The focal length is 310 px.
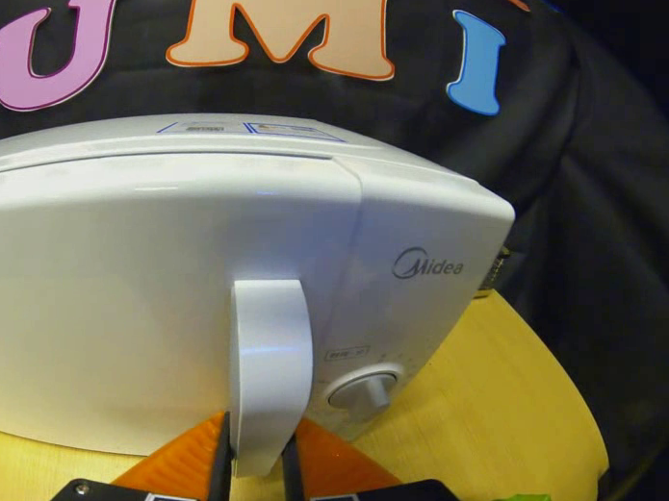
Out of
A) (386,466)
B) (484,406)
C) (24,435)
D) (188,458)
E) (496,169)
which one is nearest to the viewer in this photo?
(188,458)

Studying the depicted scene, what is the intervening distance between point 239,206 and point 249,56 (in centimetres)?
46.9

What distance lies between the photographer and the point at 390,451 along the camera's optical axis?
0.230 metres

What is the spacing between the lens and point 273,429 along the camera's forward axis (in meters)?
0.082

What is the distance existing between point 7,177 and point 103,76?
464mm

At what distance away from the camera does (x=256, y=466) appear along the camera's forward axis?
0.107 metres

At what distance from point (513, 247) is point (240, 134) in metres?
0.585

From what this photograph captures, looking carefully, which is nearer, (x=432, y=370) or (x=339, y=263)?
(x=339, y=263)

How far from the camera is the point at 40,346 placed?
7.4cm

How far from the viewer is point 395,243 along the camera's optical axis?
98 millimetres

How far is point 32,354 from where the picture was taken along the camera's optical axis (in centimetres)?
7.4

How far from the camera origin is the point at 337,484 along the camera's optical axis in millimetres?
72

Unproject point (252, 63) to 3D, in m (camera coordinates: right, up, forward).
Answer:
(-0.100, 0.341, 0.393)

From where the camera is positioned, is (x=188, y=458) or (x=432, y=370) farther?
(x=432, y=370)

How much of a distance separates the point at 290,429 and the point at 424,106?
0.593 m

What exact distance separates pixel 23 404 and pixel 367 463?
0.196 meters

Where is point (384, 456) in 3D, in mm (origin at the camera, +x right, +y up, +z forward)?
(62, -208, 224)

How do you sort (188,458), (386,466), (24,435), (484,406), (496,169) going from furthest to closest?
(496,169)
(484,406)
(386,466)
(24,435)
(188,458)

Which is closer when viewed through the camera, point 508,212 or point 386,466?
point 508,212

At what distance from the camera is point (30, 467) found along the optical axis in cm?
9.0

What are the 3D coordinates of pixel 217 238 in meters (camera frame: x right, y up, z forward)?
(-0.031, 0.004, 0.077)

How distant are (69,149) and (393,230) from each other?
0.122m

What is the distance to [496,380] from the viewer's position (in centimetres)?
34.8
